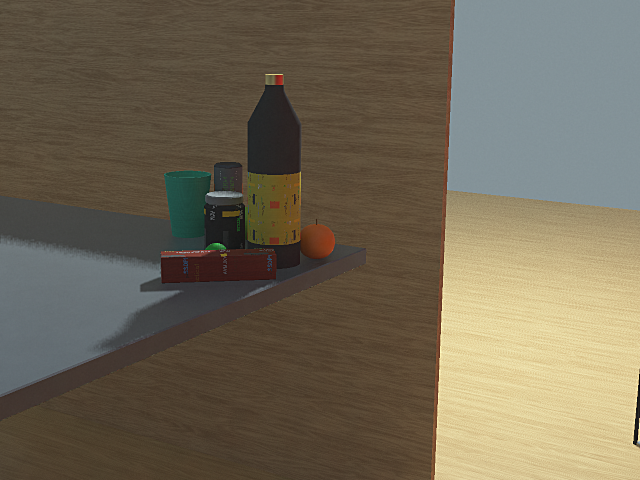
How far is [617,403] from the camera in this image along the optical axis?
9.300 ft

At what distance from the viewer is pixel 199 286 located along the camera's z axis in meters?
1.50

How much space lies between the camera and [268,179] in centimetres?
157.5

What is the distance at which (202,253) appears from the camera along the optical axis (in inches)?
60.31

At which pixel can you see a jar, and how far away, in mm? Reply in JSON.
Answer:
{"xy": [224, 219], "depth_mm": 1652}

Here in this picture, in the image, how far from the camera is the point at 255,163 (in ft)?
5.18

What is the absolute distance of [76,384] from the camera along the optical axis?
1.16m

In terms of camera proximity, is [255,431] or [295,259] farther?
[255,431]

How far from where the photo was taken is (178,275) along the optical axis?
151.3cm

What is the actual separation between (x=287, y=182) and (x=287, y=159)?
0.04 m

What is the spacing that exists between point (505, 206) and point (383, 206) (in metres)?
3.86

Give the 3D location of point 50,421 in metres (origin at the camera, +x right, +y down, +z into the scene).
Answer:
(-0.725, 0.488, 2.653)

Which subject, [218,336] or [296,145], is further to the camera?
[218,336]

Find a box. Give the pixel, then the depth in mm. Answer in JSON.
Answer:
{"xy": [218, 265], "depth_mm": 1521}

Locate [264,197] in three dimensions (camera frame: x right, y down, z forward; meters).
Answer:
(-0.089, -0.068, 1.583)

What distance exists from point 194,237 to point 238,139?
0.47 metres

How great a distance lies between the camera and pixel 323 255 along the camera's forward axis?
1.66 m

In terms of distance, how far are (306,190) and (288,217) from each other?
0.58 m
